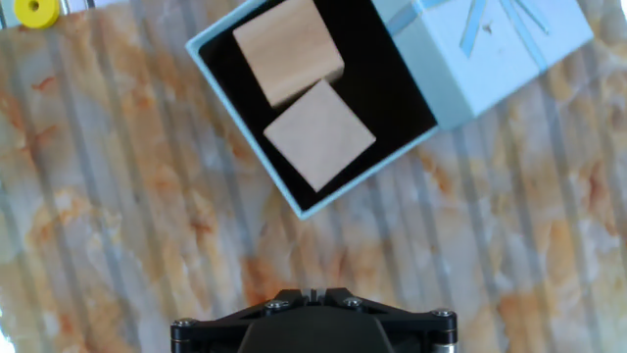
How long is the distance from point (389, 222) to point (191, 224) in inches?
6.79

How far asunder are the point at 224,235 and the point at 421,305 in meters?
0.183

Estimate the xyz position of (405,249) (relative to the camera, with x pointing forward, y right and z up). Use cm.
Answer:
(38.4, 7.6, -5.8)

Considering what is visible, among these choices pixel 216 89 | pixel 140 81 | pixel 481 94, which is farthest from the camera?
pixel 140 81

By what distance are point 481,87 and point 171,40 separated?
253 millimetres

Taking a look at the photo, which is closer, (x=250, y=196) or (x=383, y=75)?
(x=383, y=75)

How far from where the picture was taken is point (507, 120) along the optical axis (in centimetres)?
37.3

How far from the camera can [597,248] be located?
0.380 metres

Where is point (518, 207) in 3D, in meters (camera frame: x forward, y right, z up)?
(0.379, 0.172, -0.021)

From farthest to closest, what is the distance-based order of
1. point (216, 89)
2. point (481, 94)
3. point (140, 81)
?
point (140, 81)
point (216, 89)
point (481, 94)

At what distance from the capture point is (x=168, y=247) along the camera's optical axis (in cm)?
38.9

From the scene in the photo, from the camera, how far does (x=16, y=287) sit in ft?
1.295

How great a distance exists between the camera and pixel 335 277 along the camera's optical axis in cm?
38.7

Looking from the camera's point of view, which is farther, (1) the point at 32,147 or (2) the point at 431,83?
(1) the point at 32,147

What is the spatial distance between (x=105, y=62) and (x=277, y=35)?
0.166 meters

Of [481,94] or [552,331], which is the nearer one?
[481,94]

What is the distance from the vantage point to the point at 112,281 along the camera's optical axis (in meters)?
0.392

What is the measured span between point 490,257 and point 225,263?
230mm

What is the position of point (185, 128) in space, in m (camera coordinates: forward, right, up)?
(0.381, -0.113, 0.046)

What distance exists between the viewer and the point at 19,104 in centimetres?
38.2

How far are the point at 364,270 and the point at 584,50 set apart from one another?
25.9 cm

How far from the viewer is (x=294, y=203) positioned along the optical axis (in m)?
0.315

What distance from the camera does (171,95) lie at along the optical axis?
0.379 meters
